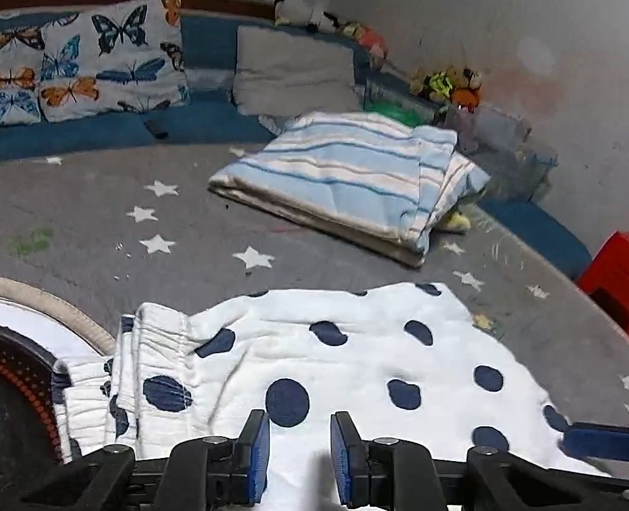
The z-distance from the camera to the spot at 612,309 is 122.0cm.
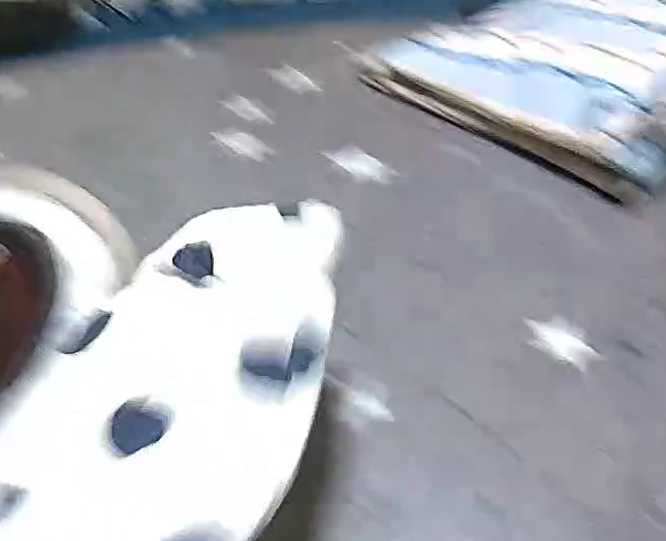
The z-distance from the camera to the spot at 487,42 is 45.8cm.
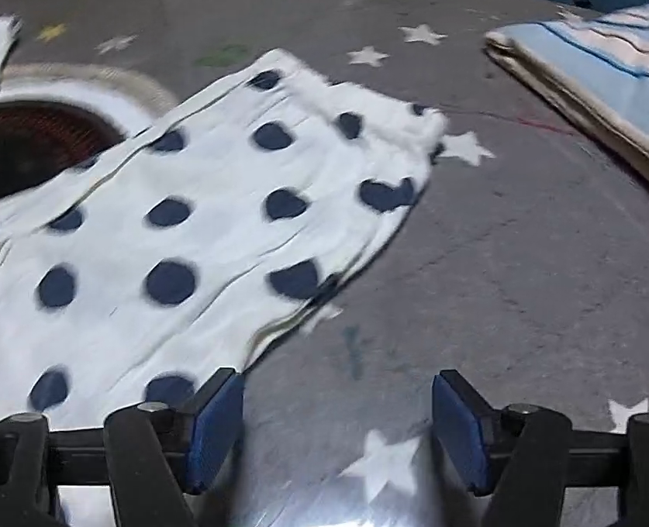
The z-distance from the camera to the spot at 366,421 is 18.0cm.
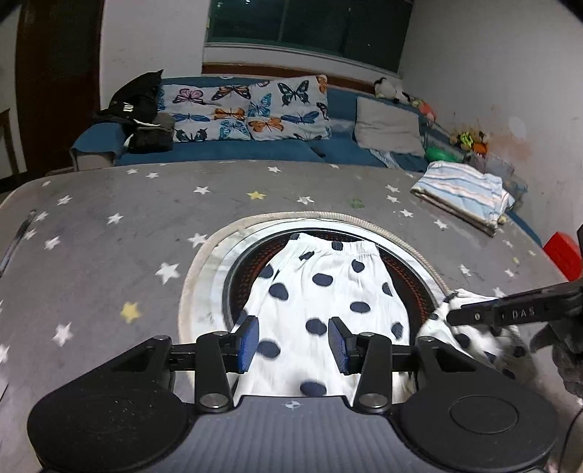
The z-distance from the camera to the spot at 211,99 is 153.8cm.
